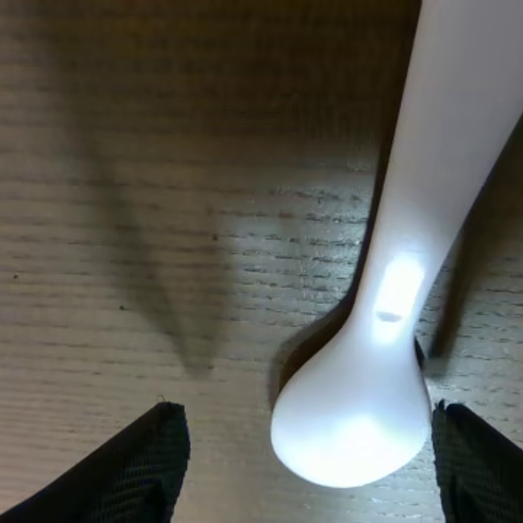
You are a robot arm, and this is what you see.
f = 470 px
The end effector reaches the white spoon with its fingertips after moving 1.0 cm to the right, 0.2 cm up and 0.2 cm forward.
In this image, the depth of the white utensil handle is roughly 6.1 cm.
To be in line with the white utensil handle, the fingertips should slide 2.5 cm to the right.
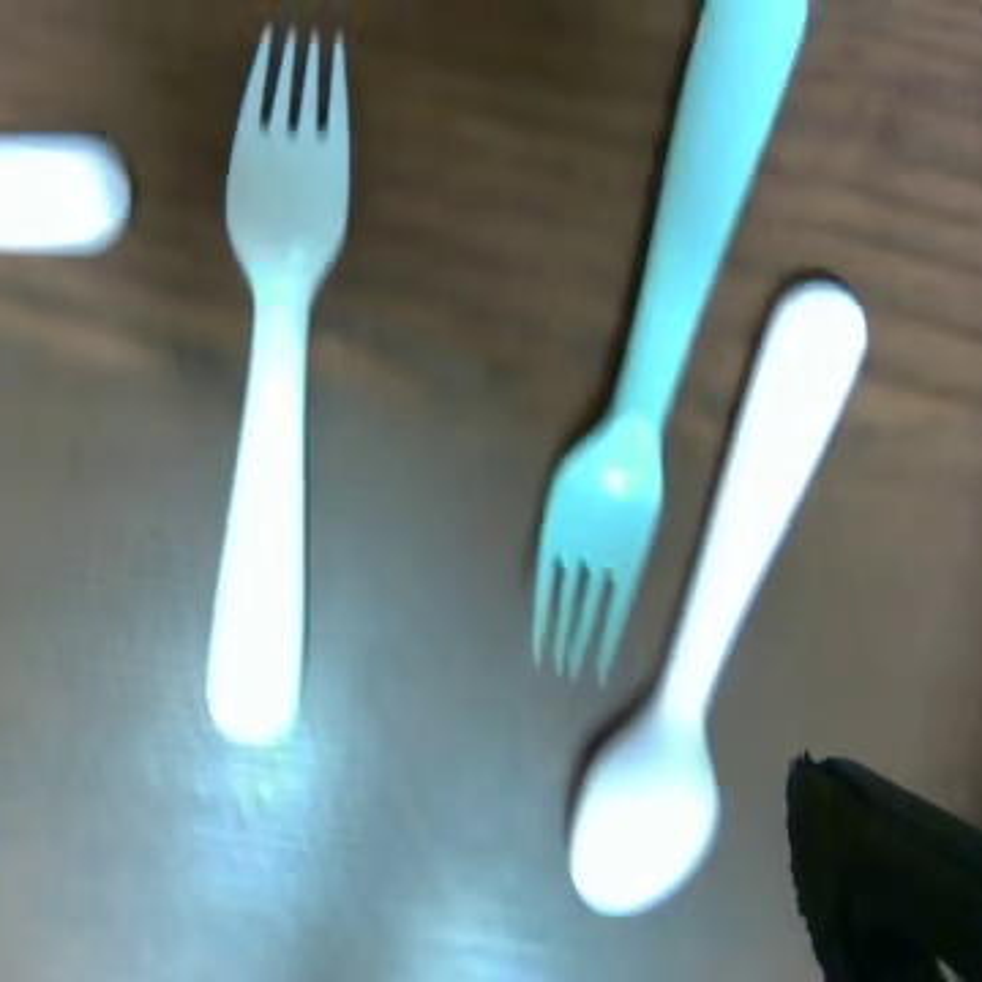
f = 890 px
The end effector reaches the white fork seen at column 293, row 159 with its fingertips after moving 1.7 cm to the left, 5.3 cm up and 13.2 cm forward.
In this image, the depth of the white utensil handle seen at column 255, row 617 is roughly 20.9 cm.
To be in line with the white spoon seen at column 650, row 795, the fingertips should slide 6.8 cm to the right.
